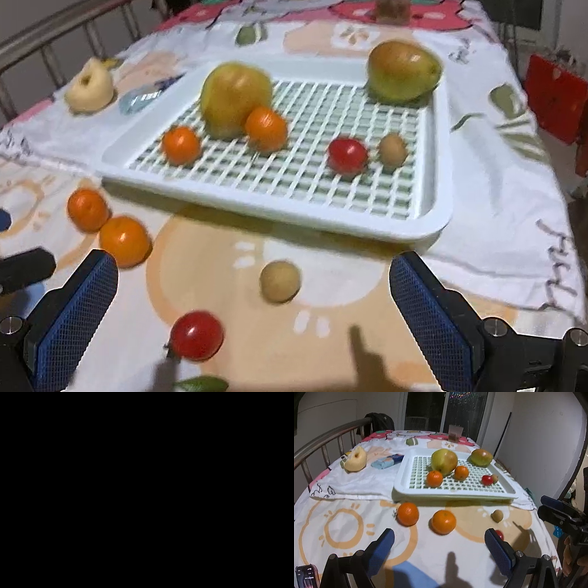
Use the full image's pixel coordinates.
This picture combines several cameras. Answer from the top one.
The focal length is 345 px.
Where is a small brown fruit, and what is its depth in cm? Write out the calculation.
Position in the image: (279, 281)
Edge pixels: (259, 281), (301, 281)
Size in the image = 301 - 259 = 42 px
Actual size ≈ 2.6 cm
Distance from the camera = focal length · actual size / size in the image = 345 · 2.6 / 42 = 21.4 cm
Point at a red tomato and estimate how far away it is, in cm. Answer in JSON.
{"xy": [197, 335], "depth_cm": 17.1}
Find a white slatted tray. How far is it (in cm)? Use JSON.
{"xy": [441, 186], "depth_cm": 20.2}
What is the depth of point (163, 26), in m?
0.83
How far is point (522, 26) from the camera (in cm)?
142.6
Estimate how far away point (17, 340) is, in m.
0.06
